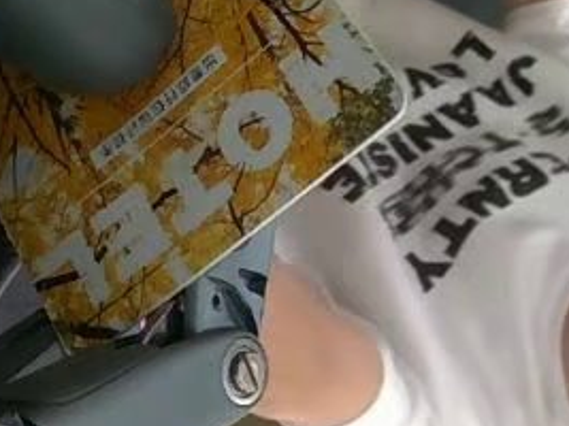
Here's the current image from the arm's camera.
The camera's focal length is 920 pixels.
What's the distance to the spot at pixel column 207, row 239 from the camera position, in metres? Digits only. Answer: 0.126
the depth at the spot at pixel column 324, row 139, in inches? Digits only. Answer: 4.8
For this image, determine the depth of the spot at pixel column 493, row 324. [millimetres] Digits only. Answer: 706
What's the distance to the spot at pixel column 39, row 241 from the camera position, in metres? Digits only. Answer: 0.132
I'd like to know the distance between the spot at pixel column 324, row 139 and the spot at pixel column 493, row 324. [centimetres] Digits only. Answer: 60.8
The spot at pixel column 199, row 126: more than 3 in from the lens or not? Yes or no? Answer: Yes.
